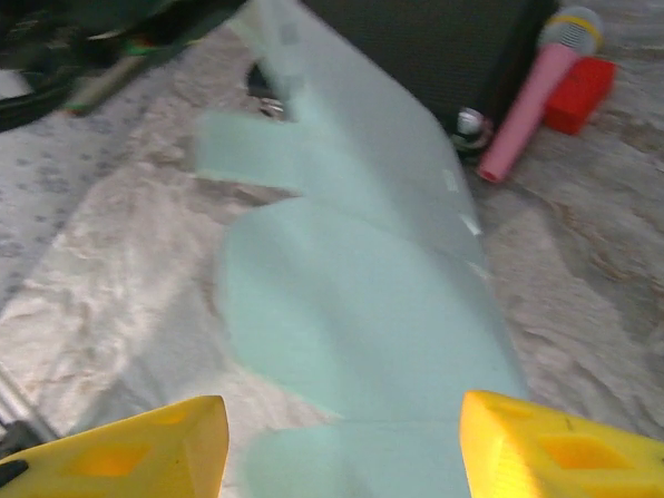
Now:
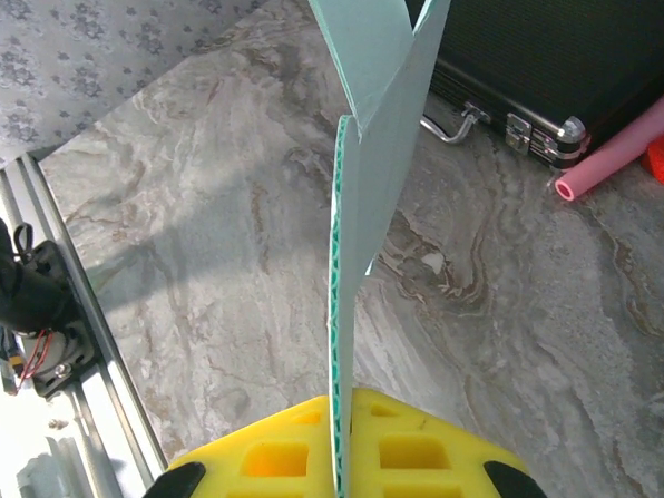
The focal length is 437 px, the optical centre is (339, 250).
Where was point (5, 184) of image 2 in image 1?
out of view
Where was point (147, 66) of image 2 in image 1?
[58, 206]
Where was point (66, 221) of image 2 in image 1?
[28, 393]
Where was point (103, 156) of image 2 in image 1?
[43, 312]
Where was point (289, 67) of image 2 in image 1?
[194, 157]
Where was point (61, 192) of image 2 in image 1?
[12, 364]
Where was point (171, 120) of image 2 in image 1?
[99, 251]
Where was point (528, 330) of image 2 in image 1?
[512, 321]
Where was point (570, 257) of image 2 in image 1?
[521, 235]
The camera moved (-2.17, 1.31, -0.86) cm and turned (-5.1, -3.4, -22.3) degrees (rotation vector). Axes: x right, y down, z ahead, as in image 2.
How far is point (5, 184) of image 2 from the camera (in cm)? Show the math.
In image 1: out of view, so can't triangulate
Depth ≈ 63.5 cm
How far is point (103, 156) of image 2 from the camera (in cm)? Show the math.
In image 1: (43, 312)
Lens distortion: small
Corrected for the turn = (43, 312) rotated by (5.1, 3.4, 22.3) degrees = (84, 164)
Shift in x = 84 − 103 = -19 px
Pixels from centre = 84 − 339 = -255 px
Depth = (focal length × move right − pixels from centre × move ahead) ÷ shift = (437 × (-2.17) − (-255) × (-0.86)) ÷ (-19) = (-948.29 − 219.3) ÷ (-19) = -1167.59 ÷ (-19) = 61.5 cm
